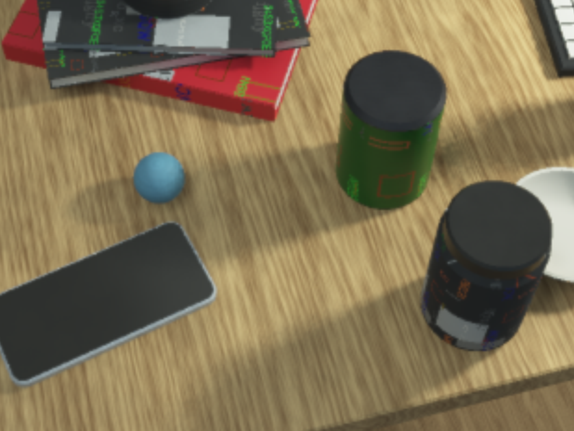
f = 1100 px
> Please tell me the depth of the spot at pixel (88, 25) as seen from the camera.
89.1 centimeters
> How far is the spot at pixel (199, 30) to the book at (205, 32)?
0.5 centimeters
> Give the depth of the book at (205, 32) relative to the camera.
88.8 centimeters
